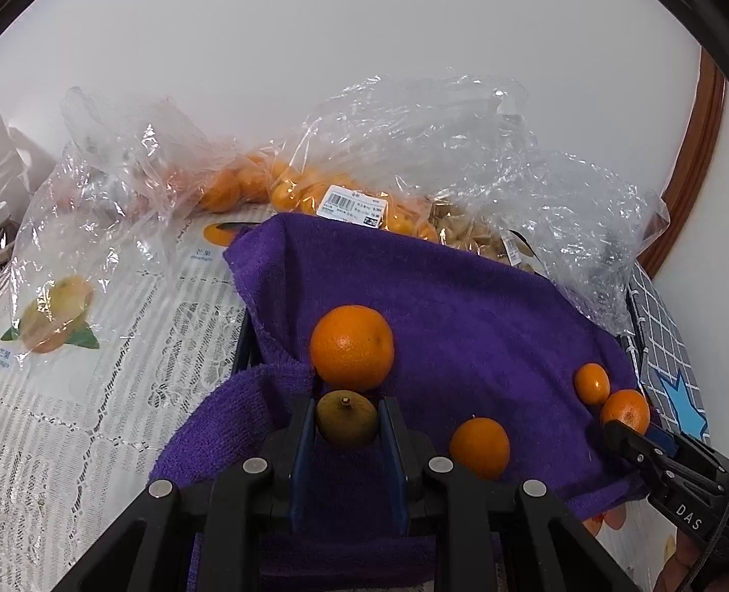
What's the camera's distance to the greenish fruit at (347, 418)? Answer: That's 106 millimetres.
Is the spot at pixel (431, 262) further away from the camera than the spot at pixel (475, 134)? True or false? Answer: False
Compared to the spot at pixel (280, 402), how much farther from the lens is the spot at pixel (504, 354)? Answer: Just about 93 millimetres.
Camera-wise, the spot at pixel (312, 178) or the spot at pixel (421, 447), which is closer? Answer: I'd say the spot at pixel (421, 447).
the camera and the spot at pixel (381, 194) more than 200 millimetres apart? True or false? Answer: True
